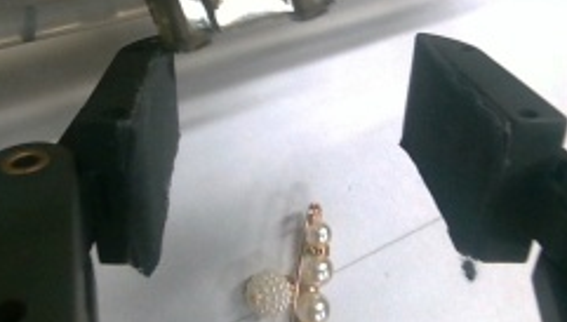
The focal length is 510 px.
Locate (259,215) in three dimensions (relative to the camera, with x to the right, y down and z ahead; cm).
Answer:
(-0.7, 1.5, 14.4)

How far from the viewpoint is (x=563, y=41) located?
21.5 cm

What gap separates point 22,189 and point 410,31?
5.59 inches

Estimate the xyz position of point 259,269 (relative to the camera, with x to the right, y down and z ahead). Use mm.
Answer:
(-7, 30, 143)

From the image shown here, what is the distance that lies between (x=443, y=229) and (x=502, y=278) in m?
0.032

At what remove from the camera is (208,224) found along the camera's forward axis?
0.449 feet

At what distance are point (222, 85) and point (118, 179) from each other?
0.069m

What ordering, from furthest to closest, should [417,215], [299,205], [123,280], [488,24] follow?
[488,24] → [417,215] → [299,205] → [123,280]

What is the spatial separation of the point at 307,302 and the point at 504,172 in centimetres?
7.7

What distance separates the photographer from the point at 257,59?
0.481 feet

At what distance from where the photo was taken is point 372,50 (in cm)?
16.7

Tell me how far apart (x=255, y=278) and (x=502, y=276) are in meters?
0.098

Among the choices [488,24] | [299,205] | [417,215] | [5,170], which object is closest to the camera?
[5,170]

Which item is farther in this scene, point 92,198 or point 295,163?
point 295,163

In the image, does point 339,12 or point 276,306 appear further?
point 339,12

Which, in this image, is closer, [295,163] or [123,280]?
[123,280]

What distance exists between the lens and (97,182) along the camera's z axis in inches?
3.04

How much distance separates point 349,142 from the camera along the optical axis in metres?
0.160

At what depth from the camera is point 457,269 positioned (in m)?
0.177

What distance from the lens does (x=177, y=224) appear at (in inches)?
5.24

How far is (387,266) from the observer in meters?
0.163

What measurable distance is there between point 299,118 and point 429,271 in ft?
0.220

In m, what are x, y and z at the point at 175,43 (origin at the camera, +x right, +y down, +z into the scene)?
(-0.017, -0.019, 0.079)
